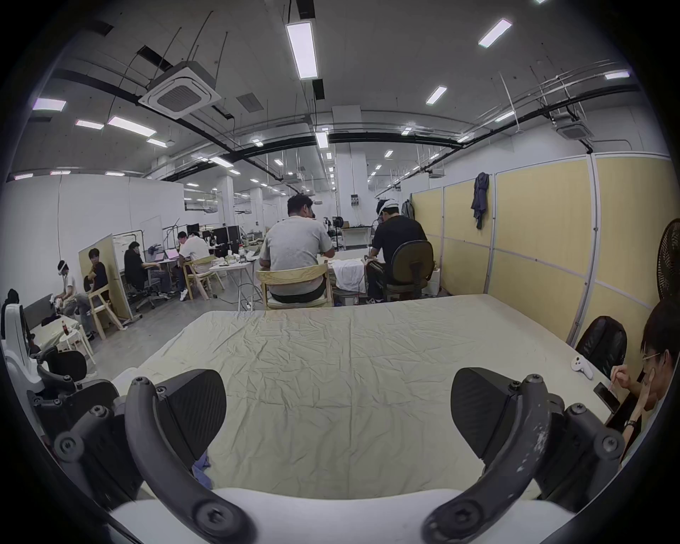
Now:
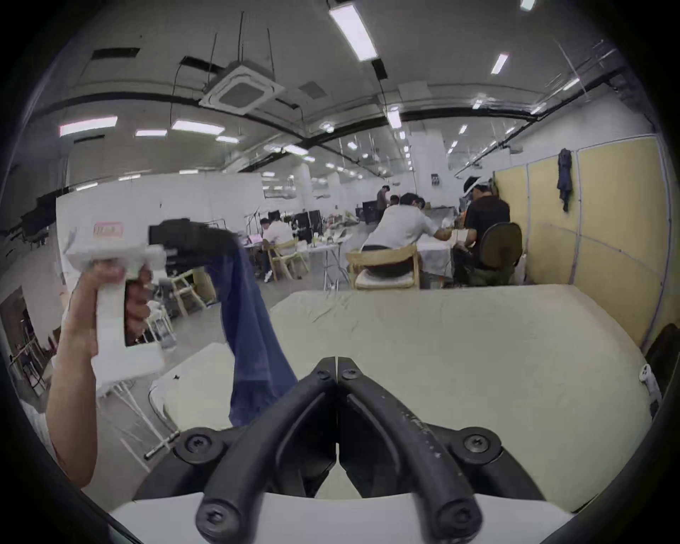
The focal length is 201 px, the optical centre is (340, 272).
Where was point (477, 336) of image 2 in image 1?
[387, 349]
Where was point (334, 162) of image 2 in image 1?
[259, 178]
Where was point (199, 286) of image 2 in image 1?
[115, 304]
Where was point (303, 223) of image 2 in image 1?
[222, 238]
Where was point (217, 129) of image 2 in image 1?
[149, 131]
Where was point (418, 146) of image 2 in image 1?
[341, 168]
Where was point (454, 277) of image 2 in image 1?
[368, 292]
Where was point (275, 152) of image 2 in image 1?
[202, 162]
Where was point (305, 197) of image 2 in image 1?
[226, 211]
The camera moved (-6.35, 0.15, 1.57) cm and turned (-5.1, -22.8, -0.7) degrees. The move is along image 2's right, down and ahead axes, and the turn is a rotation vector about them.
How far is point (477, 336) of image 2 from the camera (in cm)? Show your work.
Same point in image 1: (387, 349)
Lens distortion: too large to triangulate
Estimated depth ≈ 64.0 cm
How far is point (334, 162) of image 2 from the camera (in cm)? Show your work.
Same point in image 1: (259, 178)
Lens distortion: too large to triangulate
Estimated depth ≈ 700.1 cm
